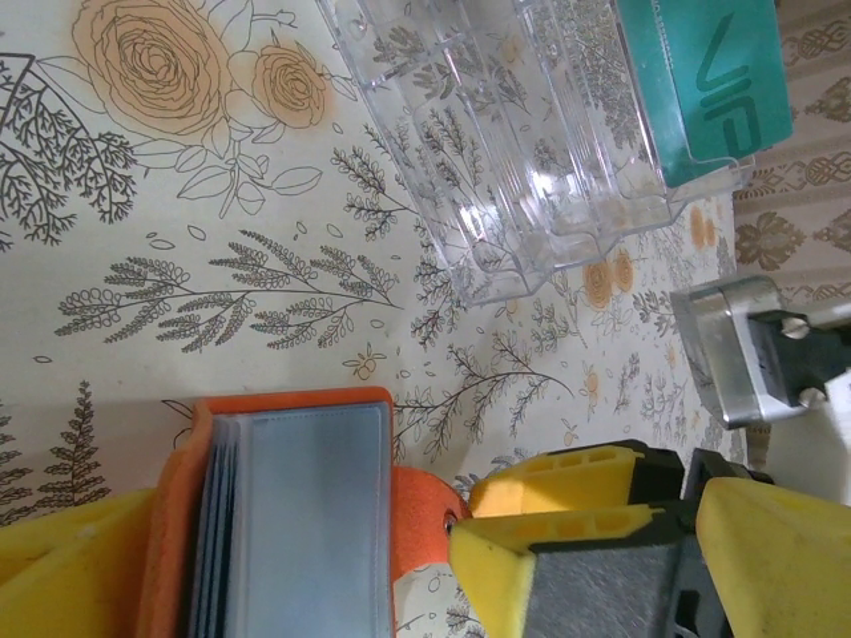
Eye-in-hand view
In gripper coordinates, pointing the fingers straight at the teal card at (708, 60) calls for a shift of 11 centimetres to the right and 8 centimetres up.
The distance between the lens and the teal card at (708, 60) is 20 centimetres.
